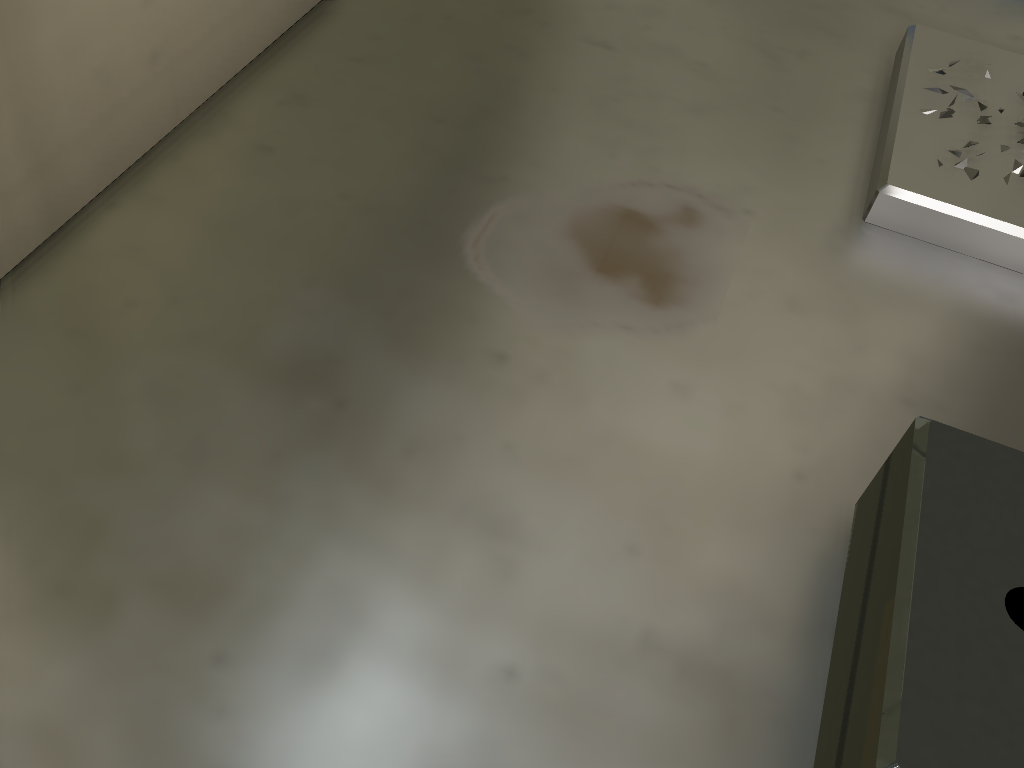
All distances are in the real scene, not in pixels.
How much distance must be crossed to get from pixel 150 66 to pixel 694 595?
0.17 m

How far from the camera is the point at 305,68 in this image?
273mm

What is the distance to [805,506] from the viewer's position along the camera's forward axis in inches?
7.65

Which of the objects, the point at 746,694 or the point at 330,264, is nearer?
the point at 746,694

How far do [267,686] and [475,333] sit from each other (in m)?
0.09

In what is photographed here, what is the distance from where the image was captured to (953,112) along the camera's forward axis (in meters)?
0.28

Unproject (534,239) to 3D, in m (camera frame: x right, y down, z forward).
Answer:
(0.005, -0.035, 0.238)

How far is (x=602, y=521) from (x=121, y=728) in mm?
89

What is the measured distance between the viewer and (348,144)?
0.830ft

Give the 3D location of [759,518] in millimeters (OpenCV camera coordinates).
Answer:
(49, 26, 191)

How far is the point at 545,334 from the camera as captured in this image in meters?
0.22

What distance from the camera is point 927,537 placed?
15.5cm

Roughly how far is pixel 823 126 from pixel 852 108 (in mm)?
17

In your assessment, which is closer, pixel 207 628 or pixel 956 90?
pixel 207 628

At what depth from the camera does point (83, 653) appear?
0.16 m

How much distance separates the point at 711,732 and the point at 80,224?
17.1 centimetres

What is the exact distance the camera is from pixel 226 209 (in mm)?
230

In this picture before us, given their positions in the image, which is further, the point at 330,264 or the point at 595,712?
the point at 330,264

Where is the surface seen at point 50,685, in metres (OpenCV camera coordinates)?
(-0.072, 0.047, 0.152)

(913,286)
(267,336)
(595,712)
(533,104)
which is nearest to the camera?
(595,712)

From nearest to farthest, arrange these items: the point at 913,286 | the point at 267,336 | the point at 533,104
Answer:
the point at 267,336 → the point at 913,286 → the point at 533,104

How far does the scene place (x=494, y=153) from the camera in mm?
259

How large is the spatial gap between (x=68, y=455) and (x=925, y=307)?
7.72 inches
